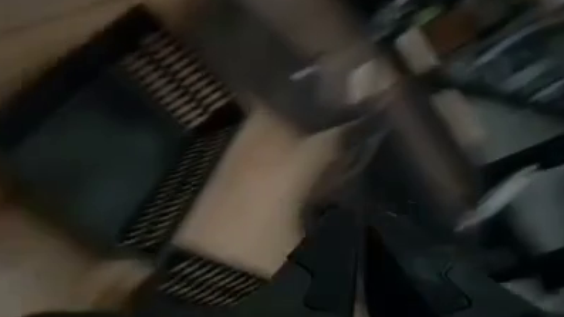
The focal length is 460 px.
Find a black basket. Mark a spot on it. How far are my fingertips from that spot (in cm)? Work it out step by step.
Where the fingertips would meet: pixel (362, 225), depth ≈ 11.0 cm
Black basket: pixel (107, 140), depth ≈ 31.8 cm
Ahead = object depth - fingertip depth = 31.8 - 11.0 = 20.8 cm
Right of the fingertips ≈ -15.7 cm
Down from the fingertips ≈ -2.3 cm
Straight-line distance = √(ahead² + right² + down²) = √(20.8² + (-15.7)² + (-2.3)²) = 26.2 cm
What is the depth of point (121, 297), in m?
0.286
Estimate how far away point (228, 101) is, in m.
0.354
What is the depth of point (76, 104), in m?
0.310
